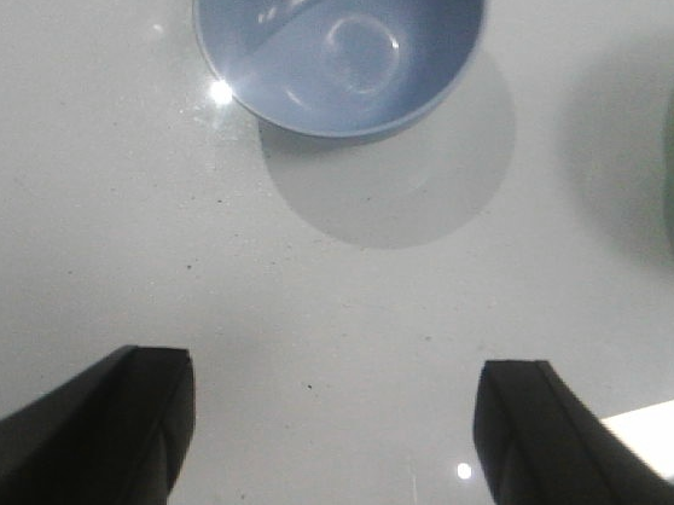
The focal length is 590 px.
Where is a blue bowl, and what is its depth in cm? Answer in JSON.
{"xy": [331, 67], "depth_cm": 31.7}
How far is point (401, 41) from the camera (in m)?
0.320
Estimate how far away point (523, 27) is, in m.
0.317
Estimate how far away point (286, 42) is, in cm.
31.7
